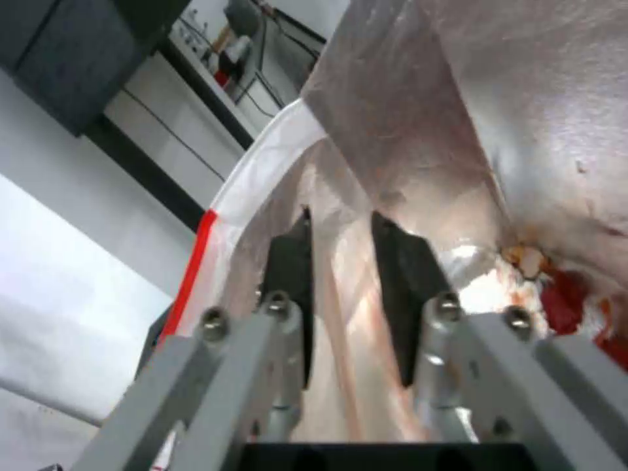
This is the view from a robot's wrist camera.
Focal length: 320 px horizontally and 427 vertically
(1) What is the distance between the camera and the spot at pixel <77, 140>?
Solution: 74.9 cm
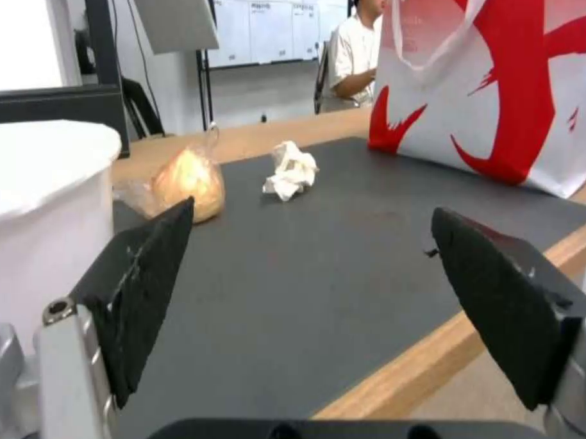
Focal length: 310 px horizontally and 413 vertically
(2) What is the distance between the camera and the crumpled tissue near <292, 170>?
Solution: 39.3 cm
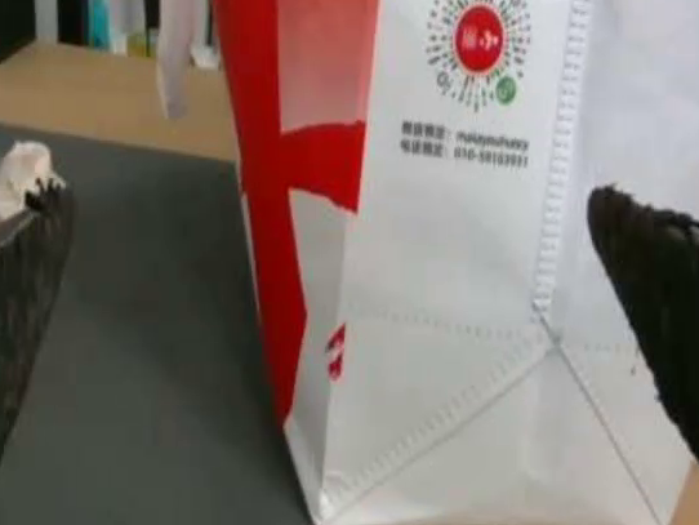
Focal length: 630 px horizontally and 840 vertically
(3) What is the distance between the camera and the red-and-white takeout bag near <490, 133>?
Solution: 27.7 cm
